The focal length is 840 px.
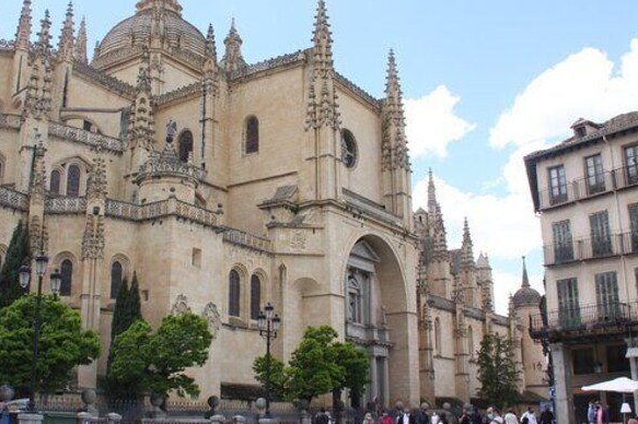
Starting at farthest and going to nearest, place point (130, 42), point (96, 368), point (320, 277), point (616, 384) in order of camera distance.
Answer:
point (130, 42)
point (320, 277)
point (96, 368)
point (616, 384)

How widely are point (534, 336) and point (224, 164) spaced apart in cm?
2078

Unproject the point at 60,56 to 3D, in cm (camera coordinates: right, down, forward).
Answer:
(-1491, -901, 4733)

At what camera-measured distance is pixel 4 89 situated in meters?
45.4

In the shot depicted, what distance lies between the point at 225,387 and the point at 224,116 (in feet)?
55.9

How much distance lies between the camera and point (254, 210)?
152ft

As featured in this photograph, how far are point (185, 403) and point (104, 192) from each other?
9636mm

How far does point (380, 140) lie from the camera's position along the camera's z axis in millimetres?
53070

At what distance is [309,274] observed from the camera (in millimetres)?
42742

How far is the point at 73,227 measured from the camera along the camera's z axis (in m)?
35.6

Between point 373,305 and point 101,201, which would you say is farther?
point 373,305

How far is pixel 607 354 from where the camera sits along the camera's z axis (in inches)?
1344

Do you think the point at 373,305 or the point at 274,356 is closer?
the point at 274,356

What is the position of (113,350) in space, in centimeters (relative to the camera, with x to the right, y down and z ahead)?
(-808, 544, 3252)

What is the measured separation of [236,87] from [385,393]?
19.6 m

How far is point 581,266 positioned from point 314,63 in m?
18.7

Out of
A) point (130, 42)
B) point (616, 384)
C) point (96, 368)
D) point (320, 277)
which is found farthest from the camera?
point (130, 42)

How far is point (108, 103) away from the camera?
50.0 m

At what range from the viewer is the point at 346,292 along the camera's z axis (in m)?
45.2

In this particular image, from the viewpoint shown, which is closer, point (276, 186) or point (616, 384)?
point (616, 384)

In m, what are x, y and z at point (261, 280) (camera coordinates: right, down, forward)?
(-2.91, 3.42, 41.82)

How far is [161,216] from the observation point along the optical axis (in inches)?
1437

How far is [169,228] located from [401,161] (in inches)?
796
